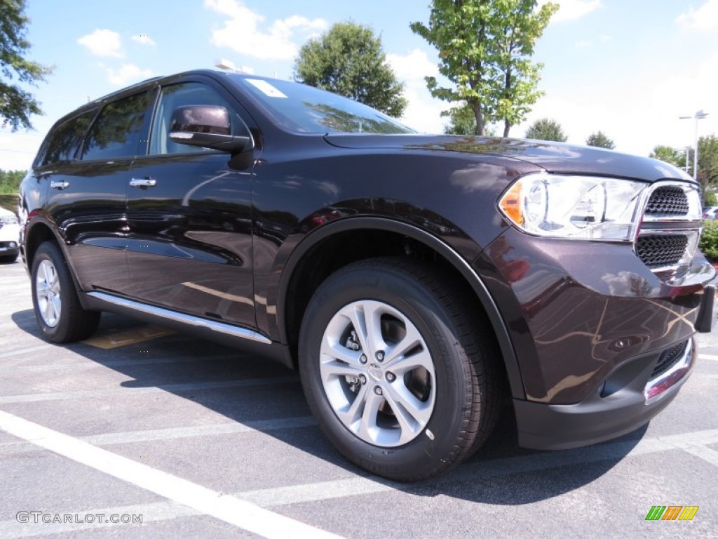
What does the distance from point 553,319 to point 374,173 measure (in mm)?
824

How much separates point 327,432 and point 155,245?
4.77ft

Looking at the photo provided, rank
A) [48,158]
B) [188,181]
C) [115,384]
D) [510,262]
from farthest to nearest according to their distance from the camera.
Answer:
1. [48,158]
2. [115,384]
3. [188,181]
4. [510,262]

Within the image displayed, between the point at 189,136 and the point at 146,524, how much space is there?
1591mm

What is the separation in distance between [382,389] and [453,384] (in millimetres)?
333

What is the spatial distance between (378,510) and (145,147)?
8.16ft

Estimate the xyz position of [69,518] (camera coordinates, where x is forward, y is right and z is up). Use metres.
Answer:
(1.90, -1.02, -0.88)

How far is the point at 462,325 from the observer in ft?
6.02

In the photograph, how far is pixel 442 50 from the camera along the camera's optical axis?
1393 centimetres

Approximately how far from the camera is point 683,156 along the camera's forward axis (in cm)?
5234

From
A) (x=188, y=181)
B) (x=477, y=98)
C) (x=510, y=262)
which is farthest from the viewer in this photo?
(x=477, y=98)

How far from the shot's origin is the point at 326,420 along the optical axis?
7.36 feet

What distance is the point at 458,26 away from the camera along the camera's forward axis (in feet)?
44.0

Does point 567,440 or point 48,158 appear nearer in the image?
point 567,440

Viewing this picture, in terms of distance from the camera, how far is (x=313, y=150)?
2.31 m

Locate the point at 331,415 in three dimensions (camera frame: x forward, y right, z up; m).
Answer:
(2.22, -0.11, -0.60)

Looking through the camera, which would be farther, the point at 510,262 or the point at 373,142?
the point at 373,142

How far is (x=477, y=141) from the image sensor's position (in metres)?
2.12

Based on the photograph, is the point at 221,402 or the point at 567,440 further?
the point at 221,402

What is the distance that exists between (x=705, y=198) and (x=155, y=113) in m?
54.9

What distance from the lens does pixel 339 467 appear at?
225cm

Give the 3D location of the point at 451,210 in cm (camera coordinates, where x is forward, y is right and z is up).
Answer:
(180, 31, 20)

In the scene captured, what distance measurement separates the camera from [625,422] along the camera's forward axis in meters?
1.82
